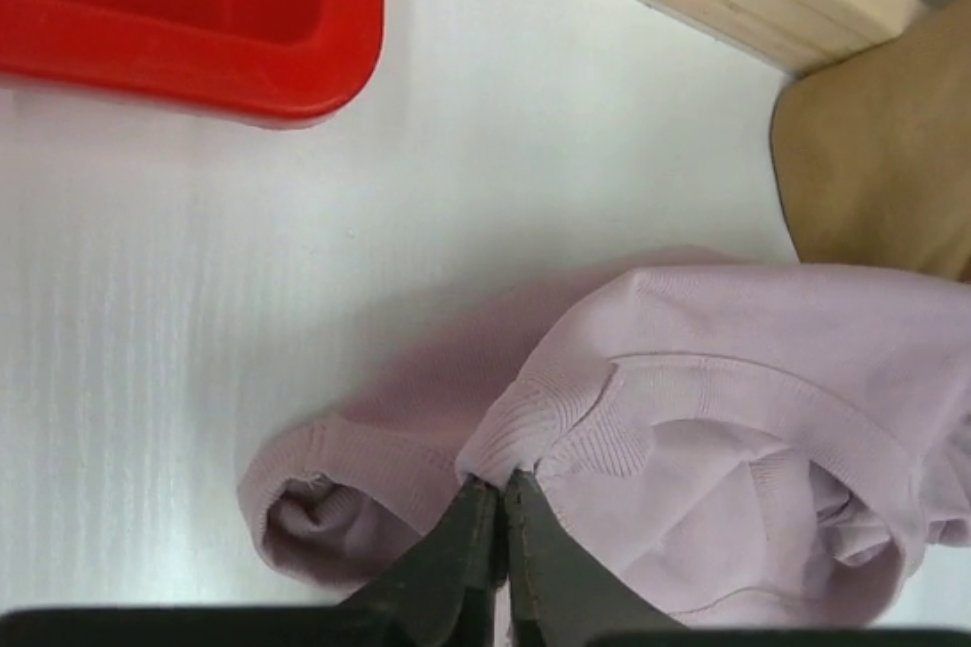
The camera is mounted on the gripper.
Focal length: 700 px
> For the part of the fabric seen at (916, 150) to be deleted by the crop, which half of the frame should be trimmed off, right or left?
Right
> Relative to the fabric seen at (916, 150), is steering to the left a move toward or away from it?
Away from
